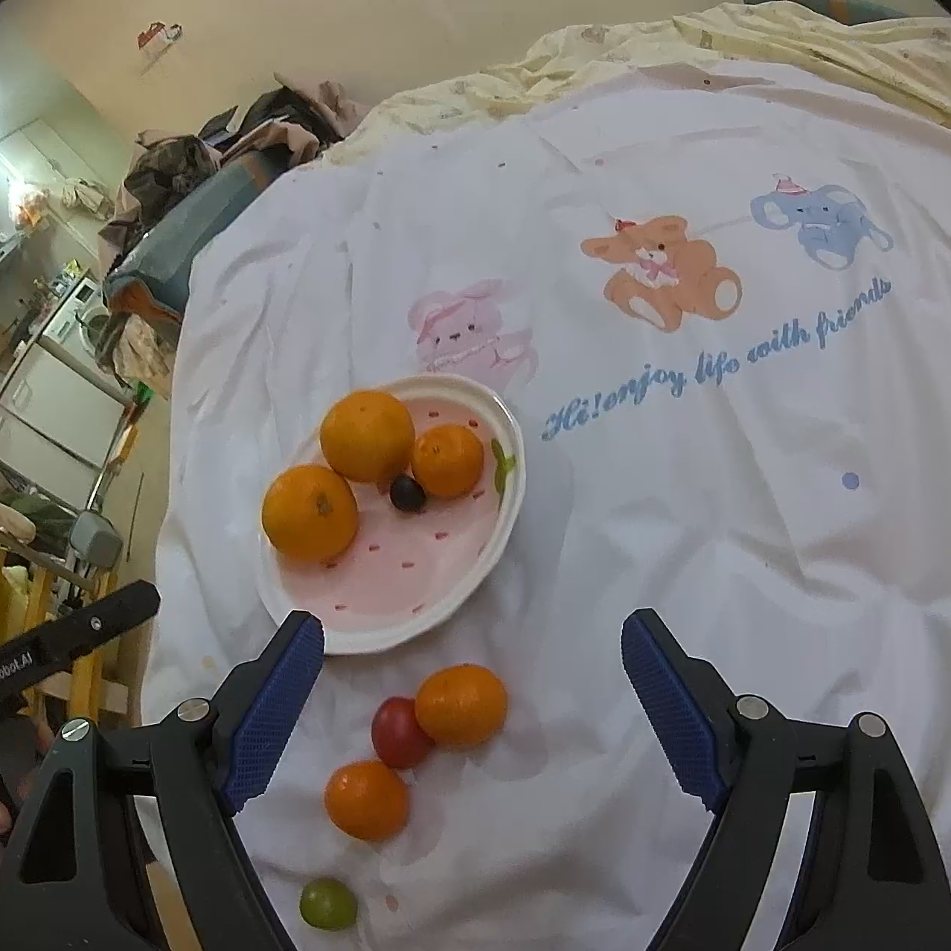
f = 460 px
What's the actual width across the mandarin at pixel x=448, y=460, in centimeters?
4.4 cm
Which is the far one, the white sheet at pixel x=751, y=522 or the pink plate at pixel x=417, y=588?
The pink plate
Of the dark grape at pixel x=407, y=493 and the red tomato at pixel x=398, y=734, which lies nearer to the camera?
The red tomato
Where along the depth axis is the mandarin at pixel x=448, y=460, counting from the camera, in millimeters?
265 mm
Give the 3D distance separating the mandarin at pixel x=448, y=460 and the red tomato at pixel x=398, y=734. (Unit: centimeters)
15.3 cm
